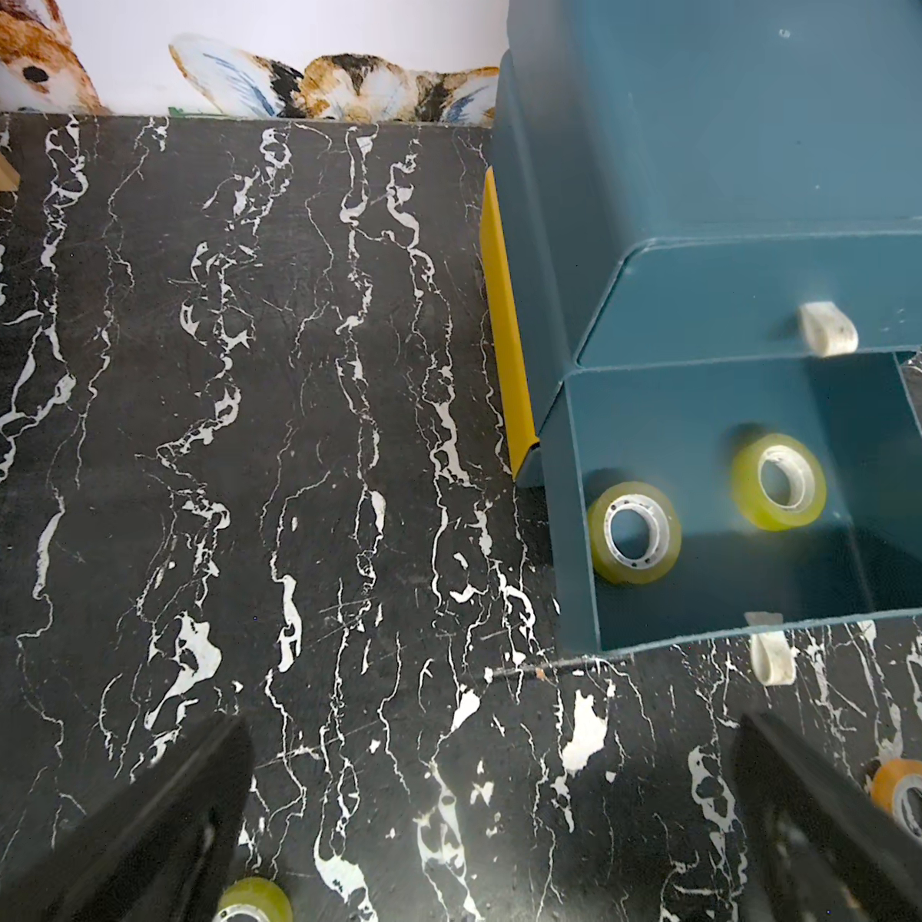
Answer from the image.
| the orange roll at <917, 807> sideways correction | 26.3 cm right |
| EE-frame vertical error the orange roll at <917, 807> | 24.4 cm down |
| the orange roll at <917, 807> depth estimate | 32.2 cm |
